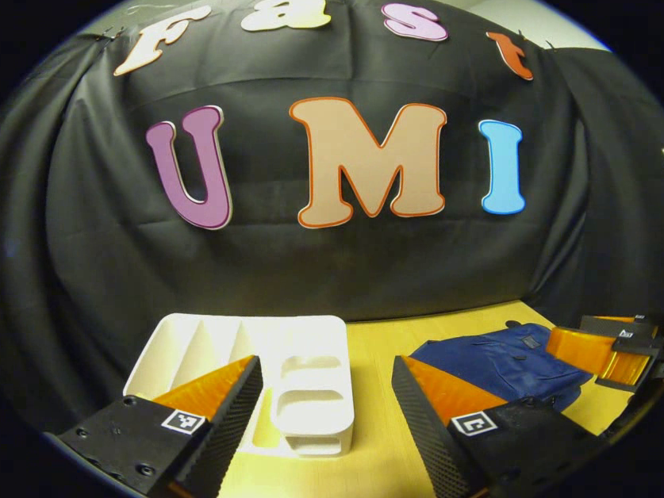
What's the range from the camera to pixel (509, 275) in centimetres? Tell me briefly. Answer: Looking through the camera, pixel (509, 275) is about 63.3 cm away.
I'd like the distance from the camera to pixel (319, 213). Answer in centimetres. Answer in a sentence. Answer: In this image, the depth of pixel (319, 213) is roughly 53.3 cm.
Depth of pixel (451, 208) from the viewer in centimetres? Tell me briefly. Answer: The camera is separated from pixel (451, 208) by 56.7 cm.
What depth would a depth sensor at the camera report for pixel (136, 272) in centimetres? Tell me briefly. Answer: Pixel (136, 272) lies at roughly 54.2 cm from the camera.
How much deeper does pixel (349, 124) sit in the image than pixel (437, 430) in centimetres? Answer in a sentence. Answer: Along the optical axis, pixel (349, 124) lies beyond pixel (437, 430) by 40.8 cm.
Need depth of pixel (285, 170) from the camera. Answer in centimetres. Tell me briefly. Answer: The depth at pixel (285, 170) is 50.2 cm.
Pixel (285, 170) is how far from pixel (451, 208) in centimetres? Tell me briefly. Answer: Going straight from pixel (451, 208) to pixel (285, 170) covers 40.2 cm.
